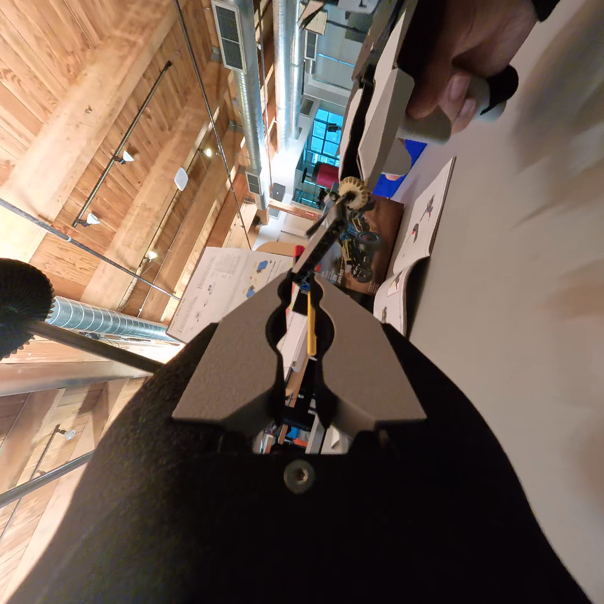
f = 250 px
The camera's distance to the point at 13,550 comes out to 3.32 m.
The camera depth at the dark beam located at 315,251 is 0.13 m.
Seen from the camera, the tan gear located at 353,192 lies at a depth of 0.16 m.
The 3D distance between the dark beam located at 315,251 and the tan gear located at 353,192 comes to 0.06 m.
The point at 256,2 lies at a distance from the point at 341,161 of about 5.98 m.
Of the point at 140,301 and the point at 341,161, the shallower in depth is the point at 341,161.
Between the point at 41,190 and the point at 256,2, the more distant from the lens is the point at 256,2.
